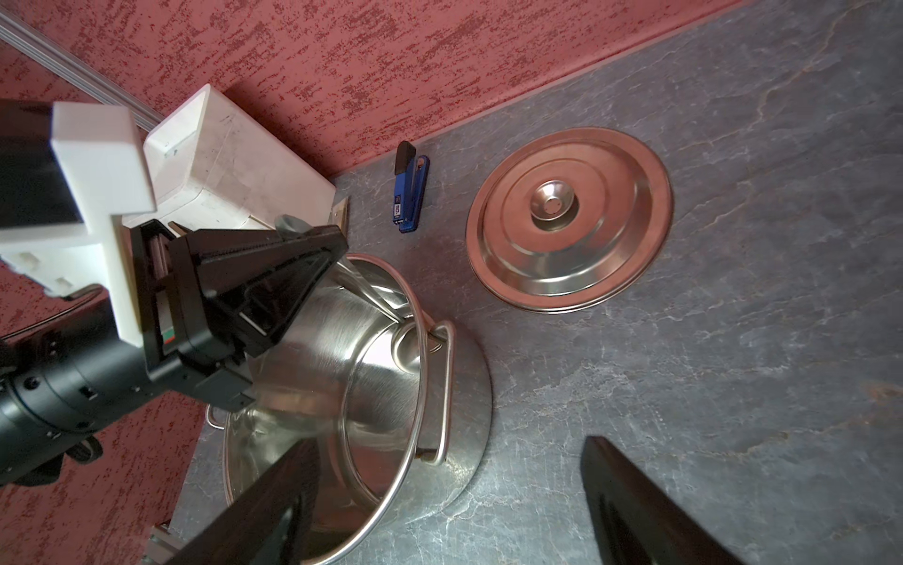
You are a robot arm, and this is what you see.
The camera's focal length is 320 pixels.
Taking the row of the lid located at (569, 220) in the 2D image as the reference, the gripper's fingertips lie below it.
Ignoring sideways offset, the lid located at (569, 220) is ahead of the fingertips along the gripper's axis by 13 inches.
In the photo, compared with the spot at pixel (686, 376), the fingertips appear lower.
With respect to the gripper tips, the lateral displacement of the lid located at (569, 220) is 6 inches to the right.
